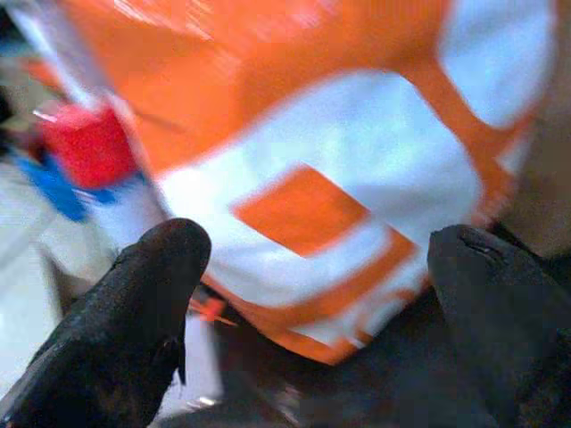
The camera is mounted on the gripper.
**Give me the depth of the spot at (376, 215). (Unit: m) Round it. Format: JSON**
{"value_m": 0.22}

**Depth of the spot at (309, 23) from the viewer (m)? Round it. Format: JSON**
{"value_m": 0.15}

**how far behind the spot at (536, 361), depth-wise, is the spot at (360, 360) (m)? Round it. Format: JSON**
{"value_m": 0.24}

**Looking at this photo, what's the depth of the spot at (476, 54) (m)? Round it. Format: JSON**
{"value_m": 0.19}

**the depth at the spot at (320, 153) (m)? Round it. Format: JSON**
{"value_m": 0.19}

